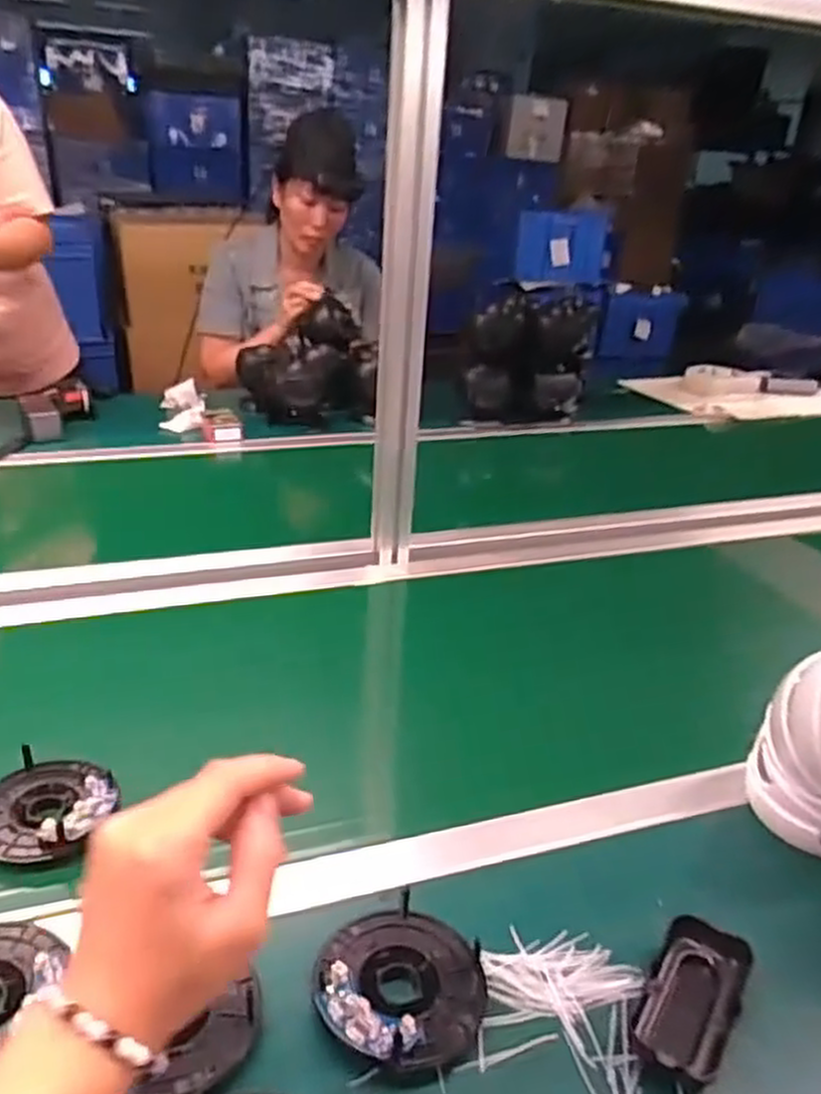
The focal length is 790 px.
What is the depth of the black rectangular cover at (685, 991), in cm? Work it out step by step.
Edge pixels: (716, 927), (663, 1071)
Real size: about 9.3 cm
Size in pixels = sqrt((716 - 663)^2 + (1071 - 927)^2) = 153 px
Distance = focal length * real size / size in pixels = 790 * 9.3 / 153 = 48.0 cm
